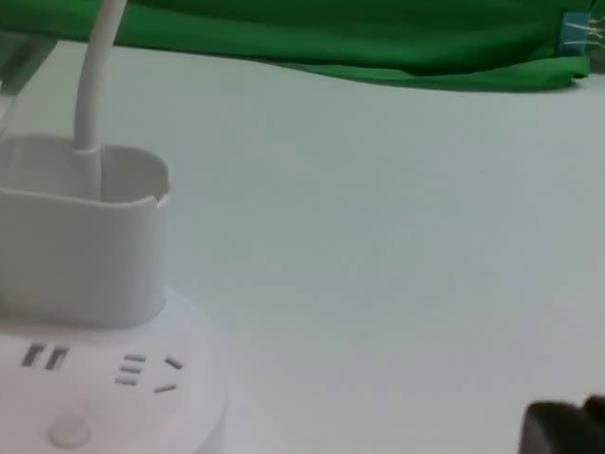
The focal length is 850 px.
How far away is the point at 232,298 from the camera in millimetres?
394

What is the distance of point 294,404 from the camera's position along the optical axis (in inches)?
13.43

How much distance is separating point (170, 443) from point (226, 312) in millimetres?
110

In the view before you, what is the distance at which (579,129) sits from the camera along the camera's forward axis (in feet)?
1.999

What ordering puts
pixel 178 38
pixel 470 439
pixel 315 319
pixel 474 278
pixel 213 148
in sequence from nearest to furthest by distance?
pixel 470 439, pixel 315 319, pixel 474 278, pixel 213 148, pixel 178 38

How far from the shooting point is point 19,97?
515 mm

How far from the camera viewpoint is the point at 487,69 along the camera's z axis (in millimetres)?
652

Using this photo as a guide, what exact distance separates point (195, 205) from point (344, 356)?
5.23 inches

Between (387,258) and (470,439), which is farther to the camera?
(387,258)

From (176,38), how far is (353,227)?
24.1cm

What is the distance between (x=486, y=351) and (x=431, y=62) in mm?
313

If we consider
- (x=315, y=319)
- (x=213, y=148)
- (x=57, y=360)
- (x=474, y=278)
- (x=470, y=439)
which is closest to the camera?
(x=57, y=360)

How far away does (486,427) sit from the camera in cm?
34.7

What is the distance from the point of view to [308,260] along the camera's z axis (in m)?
0.429

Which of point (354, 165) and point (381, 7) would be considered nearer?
point (354, 165)

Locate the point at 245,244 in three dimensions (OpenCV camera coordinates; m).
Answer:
(-0.029, 0.009, 0.432)

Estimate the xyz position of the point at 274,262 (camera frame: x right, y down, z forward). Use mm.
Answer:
(-14, 18, 421)

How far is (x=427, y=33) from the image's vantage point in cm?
63.6

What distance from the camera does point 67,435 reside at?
0.896ft

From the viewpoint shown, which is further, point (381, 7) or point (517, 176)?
point (381, 7)

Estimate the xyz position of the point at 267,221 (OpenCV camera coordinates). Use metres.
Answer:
(-0.019, -0.003, 0.454)

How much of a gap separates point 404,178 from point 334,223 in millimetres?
72

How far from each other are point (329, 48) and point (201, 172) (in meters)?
0.190
